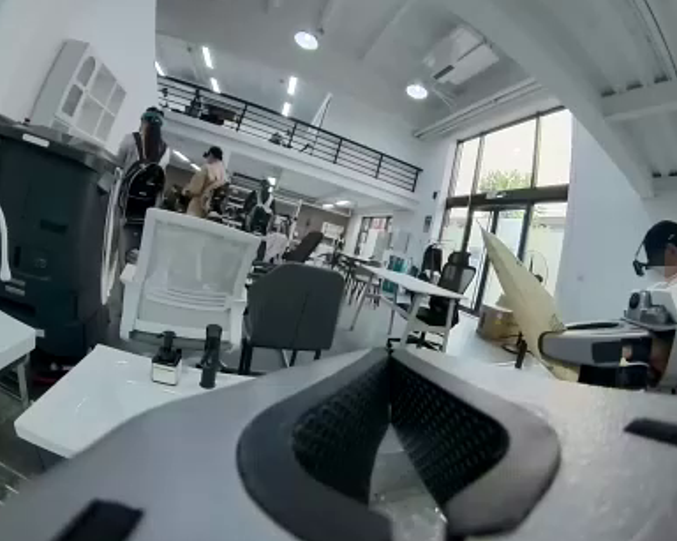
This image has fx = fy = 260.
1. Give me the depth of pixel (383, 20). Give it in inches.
Around 138.7 in
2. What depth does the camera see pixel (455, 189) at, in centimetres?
Around 565.5 cm
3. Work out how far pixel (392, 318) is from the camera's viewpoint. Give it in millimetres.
Around 2982 mm
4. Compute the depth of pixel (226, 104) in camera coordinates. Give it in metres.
Around 4.969 m
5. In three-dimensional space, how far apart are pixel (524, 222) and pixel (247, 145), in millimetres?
Around 5575 mm
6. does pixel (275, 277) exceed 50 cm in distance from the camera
Yes
